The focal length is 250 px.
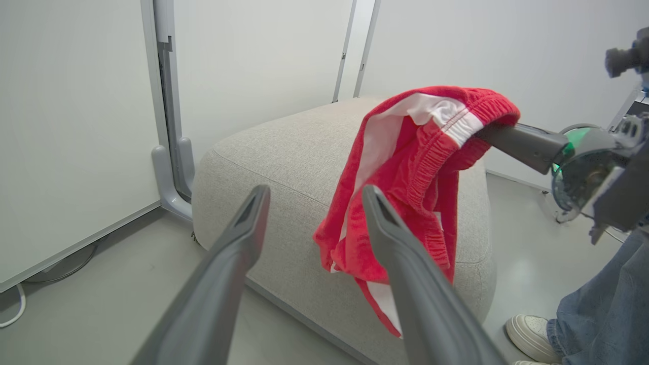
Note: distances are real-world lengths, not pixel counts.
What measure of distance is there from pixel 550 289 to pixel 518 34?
41.55 inches

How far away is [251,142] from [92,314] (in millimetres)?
484

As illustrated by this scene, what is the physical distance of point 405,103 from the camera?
17.9cm

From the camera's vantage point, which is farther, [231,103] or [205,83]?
[231,103]

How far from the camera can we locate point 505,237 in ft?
3.12

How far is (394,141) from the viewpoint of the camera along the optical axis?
197 millimetres

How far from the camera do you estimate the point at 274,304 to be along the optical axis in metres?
0.57

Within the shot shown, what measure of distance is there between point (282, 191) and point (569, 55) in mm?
1408

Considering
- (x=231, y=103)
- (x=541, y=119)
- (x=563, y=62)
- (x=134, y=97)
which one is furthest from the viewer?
(x=541, y=119)

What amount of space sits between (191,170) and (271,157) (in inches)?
17.16

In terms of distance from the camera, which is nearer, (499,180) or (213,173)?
(213,173)

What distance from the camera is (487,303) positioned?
330mm

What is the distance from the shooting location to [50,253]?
48.3 cm

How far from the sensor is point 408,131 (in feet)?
0.63

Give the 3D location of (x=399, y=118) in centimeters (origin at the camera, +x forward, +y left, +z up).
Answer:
(19.0, -5.9, 4.3)

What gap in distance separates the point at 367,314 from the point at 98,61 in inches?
26.02

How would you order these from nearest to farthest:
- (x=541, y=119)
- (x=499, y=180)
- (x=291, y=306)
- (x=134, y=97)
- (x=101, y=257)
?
1. (x=291, y=306)
2. (x=134, y=97)
3. (x=101, y=257)
4. (x=541, y=119)
5. (x=499, y=180)

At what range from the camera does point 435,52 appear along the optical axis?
124.4 centimetres

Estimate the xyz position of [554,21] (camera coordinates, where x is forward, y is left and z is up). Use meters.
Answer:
(0.993, -0.991, 0.656)

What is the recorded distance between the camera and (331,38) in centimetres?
126.4

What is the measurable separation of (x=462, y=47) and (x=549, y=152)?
1297 mm

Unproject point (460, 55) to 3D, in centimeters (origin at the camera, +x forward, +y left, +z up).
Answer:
(120.1, -67.8, 59.0)

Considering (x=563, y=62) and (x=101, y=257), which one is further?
(x=563, y=62)
